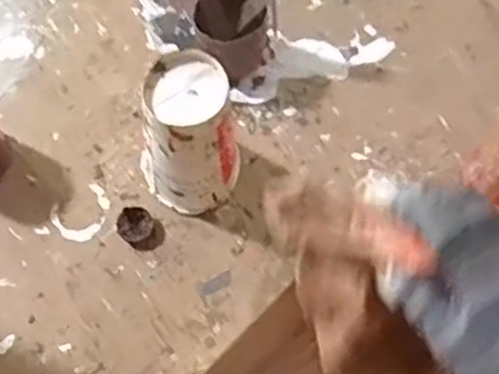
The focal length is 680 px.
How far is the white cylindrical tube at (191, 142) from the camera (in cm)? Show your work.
Opposite edges: (191, 49), (190, 216)
Physical span ~ 13.1 cm
Span in the image = sqrt((191 - 190)**2 + (216 - 49)**2) = 167 px
Distance = focal length * physical span / span in the image = 680 * 13.1 / 167 = 53.3 cm
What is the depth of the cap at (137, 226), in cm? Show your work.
Opposite edges: (134, 206), (134, 245)
Physical span ~ 3.3 cm
Span in the image = 245 - 206 = 39 px
Distance = focal length * physical span / span in the image = 680 * 3.3 / 39 = 57.5 cm
